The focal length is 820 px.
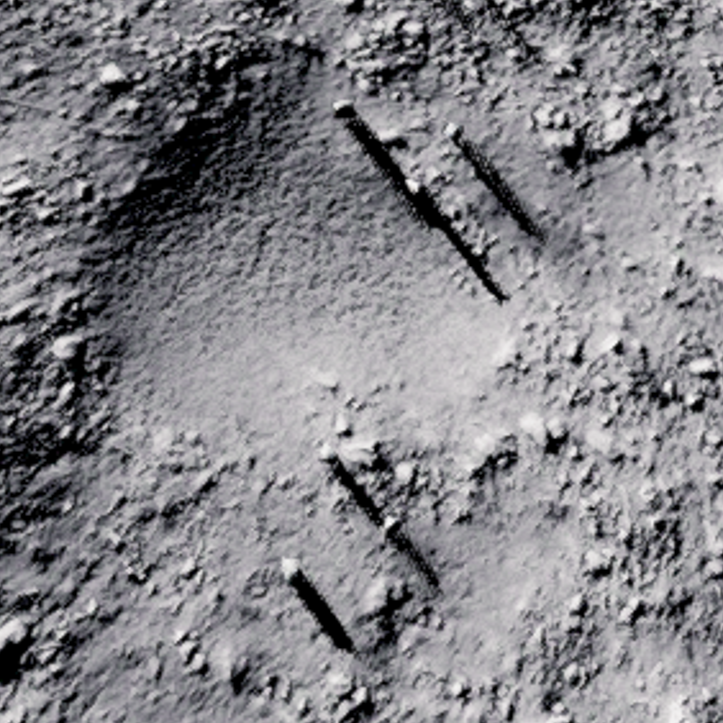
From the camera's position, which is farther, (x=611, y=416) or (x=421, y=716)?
(x=611, y=416)

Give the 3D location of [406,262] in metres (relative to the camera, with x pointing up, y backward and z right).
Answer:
(0.25, -1.96, 0.10)

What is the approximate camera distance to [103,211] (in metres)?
1.79

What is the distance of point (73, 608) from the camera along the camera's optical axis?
5.07 ft

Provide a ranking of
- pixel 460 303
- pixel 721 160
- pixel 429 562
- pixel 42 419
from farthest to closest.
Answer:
1. pixel 721 160
2. pixel 460 303
3. pixel 429 562
4. pixel 42 419

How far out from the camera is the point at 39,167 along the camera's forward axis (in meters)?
1.79

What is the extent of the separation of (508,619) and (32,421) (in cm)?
100

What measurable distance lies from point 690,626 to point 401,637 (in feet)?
1.98

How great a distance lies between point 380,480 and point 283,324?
1.25ft

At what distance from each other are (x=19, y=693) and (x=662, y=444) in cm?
139

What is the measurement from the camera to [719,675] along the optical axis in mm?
1832

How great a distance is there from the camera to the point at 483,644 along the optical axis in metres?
1.73

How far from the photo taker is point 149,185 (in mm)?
1844

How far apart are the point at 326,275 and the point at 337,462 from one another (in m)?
0.42

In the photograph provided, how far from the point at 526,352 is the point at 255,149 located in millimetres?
803

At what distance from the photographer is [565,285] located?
2051 mm

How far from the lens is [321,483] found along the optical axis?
5.70ft

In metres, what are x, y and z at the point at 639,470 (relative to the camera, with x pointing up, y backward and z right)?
(-0.21, -1.94, 0.60)

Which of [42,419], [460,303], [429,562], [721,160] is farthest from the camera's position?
[721,160]

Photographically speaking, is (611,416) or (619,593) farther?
(611,416)

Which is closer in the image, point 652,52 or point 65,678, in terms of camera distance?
point 65,678

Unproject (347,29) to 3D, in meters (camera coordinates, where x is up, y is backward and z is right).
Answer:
(0.93, -2.16, -0.04)

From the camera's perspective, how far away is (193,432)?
5.57ft
